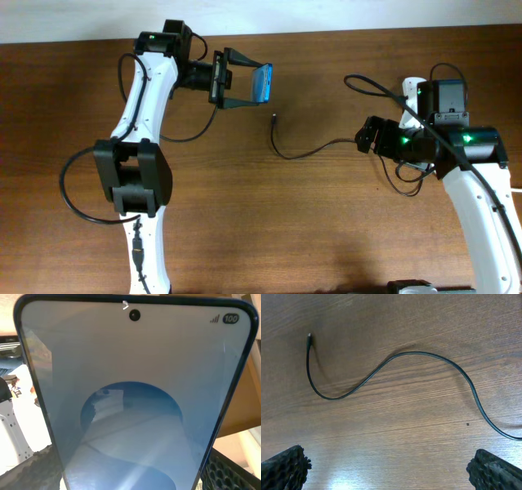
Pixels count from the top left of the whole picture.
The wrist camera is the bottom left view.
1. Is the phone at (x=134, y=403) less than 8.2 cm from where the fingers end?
Yes.
